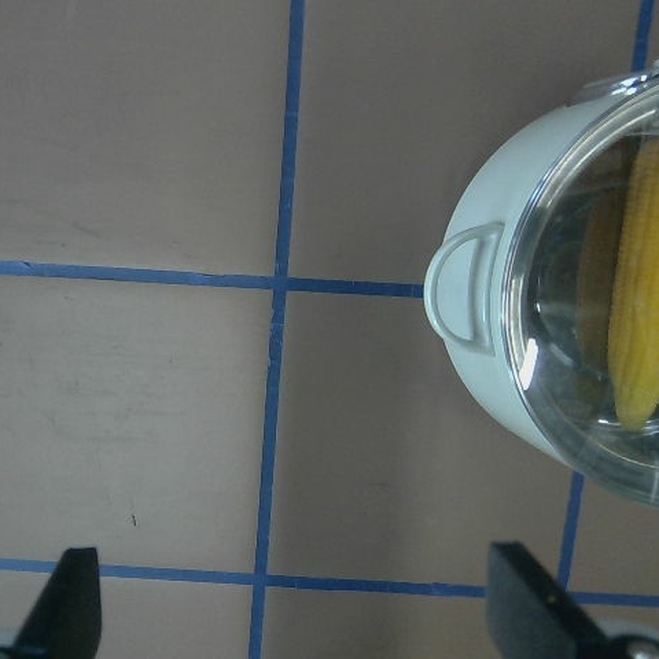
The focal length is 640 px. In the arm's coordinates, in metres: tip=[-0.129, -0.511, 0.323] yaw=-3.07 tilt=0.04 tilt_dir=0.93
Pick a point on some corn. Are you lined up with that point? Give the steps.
Corn: pixel (641, 312)
Going straight down, the gripper lands at: (267, 349)
Error right in the picture ≈ 0.227 m
Error up in the picture ≈ 0.035 m
Picture right, in the arm's axes = (cos(yaw), sin(yaw)) = (cos(-3.07), sin(-3.07)) = (-0.997, -0.072)
Picture up, in the arm's axes = (-sin(yaw), cos(yaw)) = (0.072, -0.997)
Move = error right × picture right + error up × picture up = 0.227 × (-0.997, -0.072) + 0.035 × (0.072, -0.997) = (-0.224, -0.051) m
Goal = tip + move = (-0.129, -0.511) + (-0.224, -0.051) = (-0.353, -0.562) m
Length of the move = √((-0.224)² + (-0.051)²) = 0.230 m
Lined up (within 0.02 m)? 0.230 ≥ 0.02, so no
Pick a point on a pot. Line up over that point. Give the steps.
Pot: pixel (511, 273)
Going straight down, the gripper lands at: (267, 349)
Error right in the picture ≈ 0.125 m
Error up in the picture ≈ 0.062 m
Picture right, in the arm's axes = (cos(yaw), sin(yaw)) = (cos(-3.07), sin(-3.07)) = (-0.997, -0.072)
Picture up, in the arm's axes = (-sin(yaw), cos(yaw)) = (0.072, -0.997)
Move = error right × picture right + error up × picture up = 0.125 × (-0.997, -0.072) + 0.062 × (0.072, -0.997) = (-0.120, -0.071) m
Goal = tip + move = (-0.129, -0.511) + (-0.120, -0.071) = (-0.249, -0.582) m
Length of the move = √((-0.120)² + (-0.071)²) = 0.139 m
Already lined up (within 0.02 m)? 0.139 ≥ 0.02, so no
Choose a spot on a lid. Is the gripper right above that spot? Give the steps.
Lid: pixel (571, 337)
Going straight down, the gripper lands at: (267, 349)
Error right in the picture ≈ 0.207 m
Error up in the picture ≈ 0.013 m
Picture right, in the arm's axes = (cos(yaw), sin(yaw)) = (cos(-3.07), sin(-3.07)) = (-0.997, -0.072)
Picture up, in the arm's axes = (-sin(yaw), cos(yaw)) = (0.072, -0.997)
Move = error right × picture right + error up × picture up = 0.207 × (-0.997, -0.072) + 0.013 × (0.072, -0.997) = (-0.205, -0.028) m
Goal = tip + move = (-0.129, -0.511) + (-0.205, -0.028) = (-0.334, -0.539) m
Length of the move = √((-0.205)² + (-0.028)²) = 0.207 m
Lined up (within 0.02 m)? 0.207 ≥ 0.02, so no
